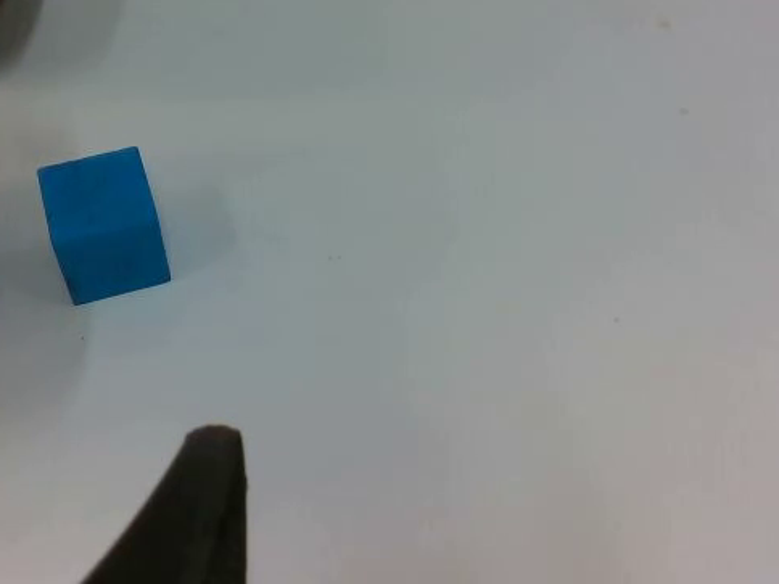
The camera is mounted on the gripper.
More than 4 inches wide: is that true of the blue cube?
A: No
B: Yes

A

Taking depth into account, what's the distance between the counter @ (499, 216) and the blue cube @ (105, 224)?
A: 32.5 inches
B: 66.1 inches
C: 16.0 inches
D: 7.8 inches

D

How far off is the counter from whoever took this picture?
A: 19.7 inches
B: 10.0 inches

A

